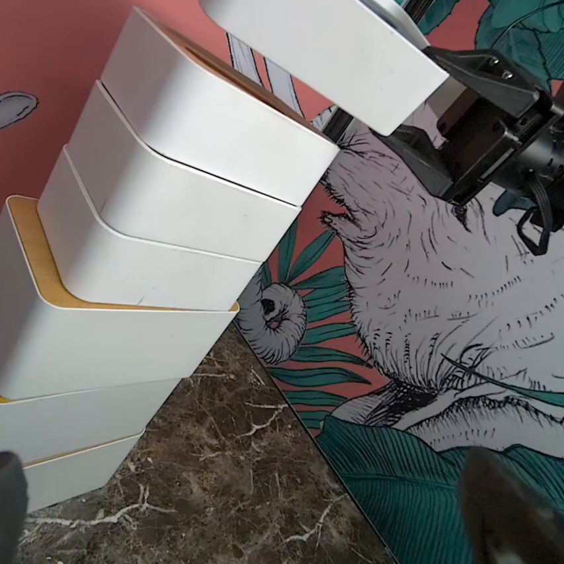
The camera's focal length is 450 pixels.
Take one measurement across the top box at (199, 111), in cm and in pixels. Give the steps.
Real size ≈ 19.0 cm
Edges: (111, 55), (314, 186)
Size in pixels = √((314 − 111)² + (186 − 55)²) = 242 px
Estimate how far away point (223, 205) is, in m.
0.34
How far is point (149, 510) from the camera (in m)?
0.55
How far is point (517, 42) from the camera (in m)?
0.77
